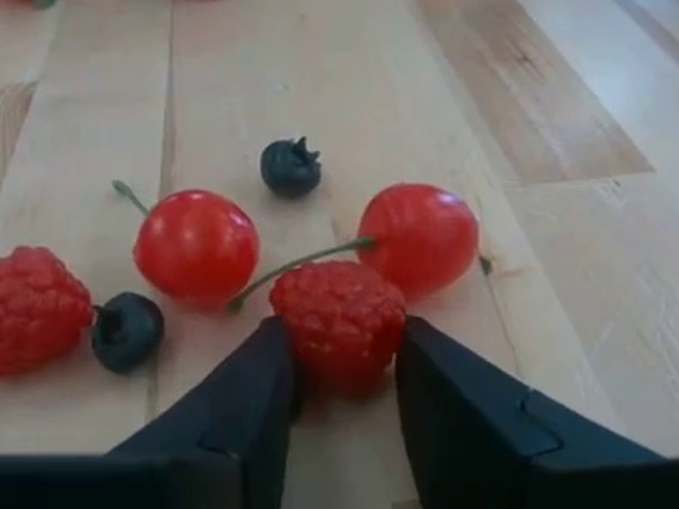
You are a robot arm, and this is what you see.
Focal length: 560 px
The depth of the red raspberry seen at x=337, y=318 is 0.10 meters.
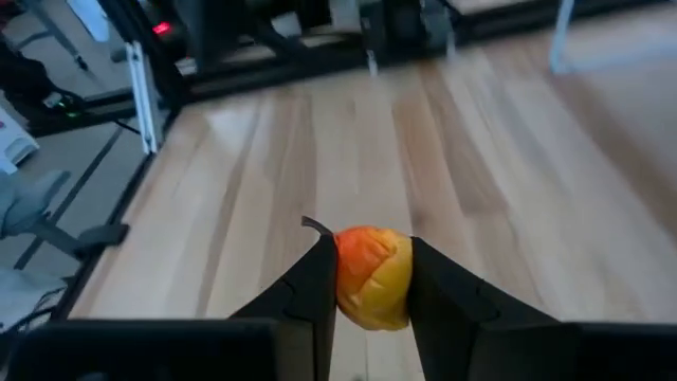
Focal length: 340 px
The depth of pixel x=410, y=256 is 0.09 meters.
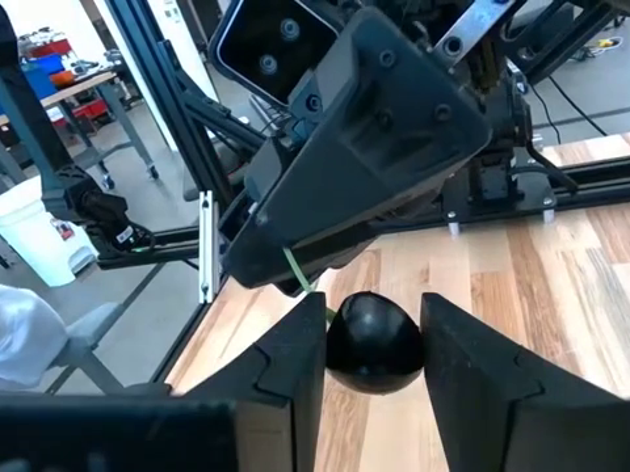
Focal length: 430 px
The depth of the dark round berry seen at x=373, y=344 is 0.10 meters.
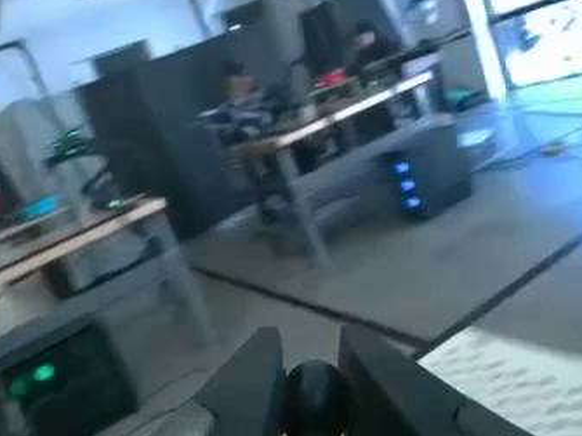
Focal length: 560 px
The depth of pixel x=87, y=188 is 3.67 meters.
